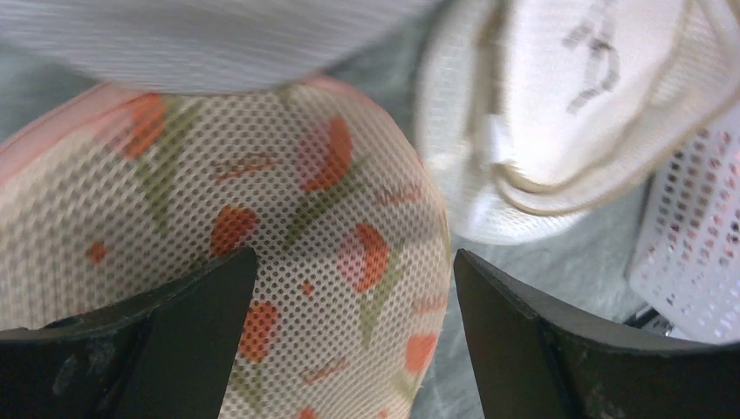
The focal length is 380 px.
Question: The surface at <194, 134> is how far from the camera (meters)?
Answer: 0.131m.

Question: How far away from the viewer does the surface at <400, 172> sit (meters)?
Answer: 0.169m.

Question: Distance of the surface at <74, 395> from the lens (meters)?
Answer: 0.060m.

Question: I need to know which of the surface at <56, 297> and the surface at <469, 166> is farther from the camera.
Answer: The surface at <469, 166>.

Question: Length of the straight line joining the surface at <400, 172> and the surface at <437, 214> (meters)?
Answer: 0.031m.

